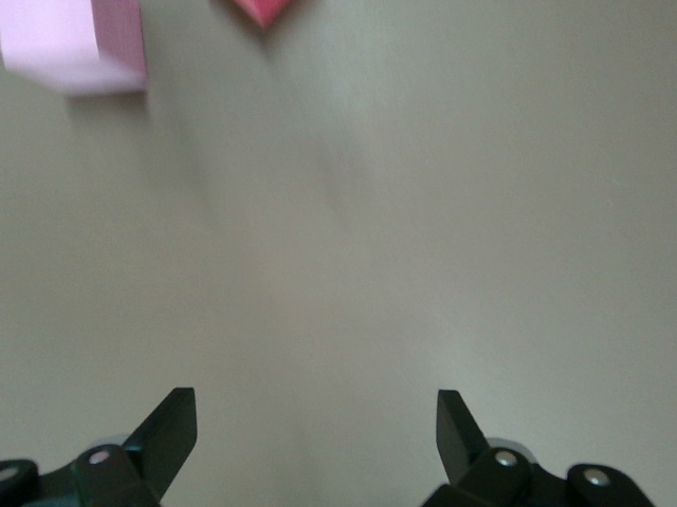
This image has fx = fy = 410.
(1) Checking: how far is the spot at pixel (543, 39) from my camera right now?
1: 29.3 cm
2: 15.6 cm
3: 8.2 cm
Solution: 1
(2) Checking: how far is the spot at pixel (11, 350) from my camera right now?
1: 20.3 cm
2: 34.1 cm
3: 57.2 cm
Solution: 2
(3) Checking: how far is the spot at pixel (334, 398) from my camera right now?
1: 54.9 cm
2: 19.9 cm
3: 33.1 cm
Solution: 3
